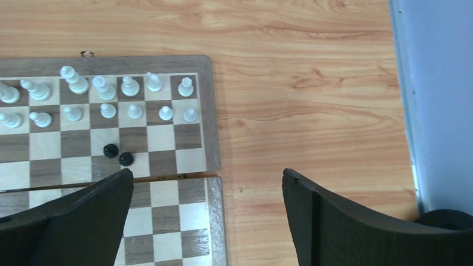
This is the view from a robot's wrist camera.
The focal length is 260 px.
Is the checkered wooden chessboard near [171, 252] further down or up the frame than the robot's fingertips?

down

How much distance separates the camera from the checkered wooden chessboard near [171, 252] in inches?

11.2 inches

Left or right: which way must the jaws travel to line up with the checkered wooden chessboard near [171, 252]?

left

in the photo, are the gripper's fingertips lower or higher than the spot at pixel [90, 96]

lower

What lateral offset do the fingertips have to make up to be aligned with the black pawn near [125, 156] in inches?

3.7 inches left

